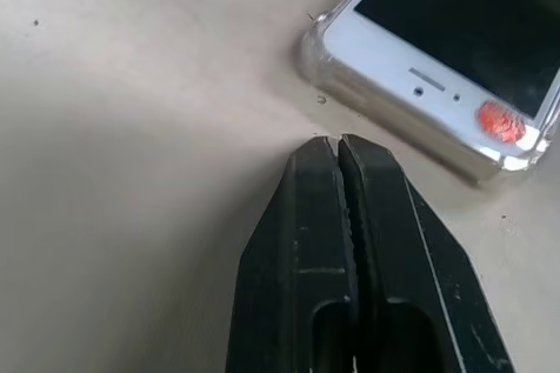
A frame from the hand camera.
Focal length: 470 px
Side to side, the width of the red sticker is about 1.0 cm.
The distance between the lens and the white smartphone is 11.1 cm.
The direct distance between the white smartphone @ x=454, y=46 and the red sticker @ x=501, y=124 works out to 2.2 cm.
